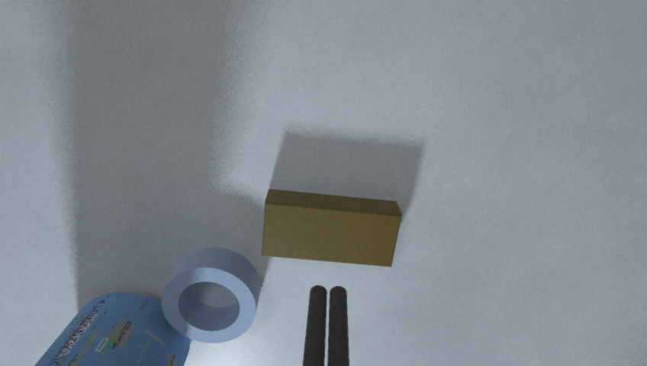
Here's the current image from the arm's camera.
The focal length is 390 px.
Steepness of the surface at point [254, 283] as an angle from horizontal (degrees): 90
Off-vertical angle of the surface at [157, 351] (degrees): 0
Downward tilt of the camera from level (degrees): 68
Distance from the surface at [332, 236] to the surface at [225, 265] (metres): 0.057
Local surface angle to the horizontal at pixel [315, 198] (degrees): 90
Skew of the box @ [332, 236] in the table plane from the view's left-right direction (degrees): 6
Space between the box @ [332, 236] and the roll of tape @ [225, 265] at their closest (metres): 0.016
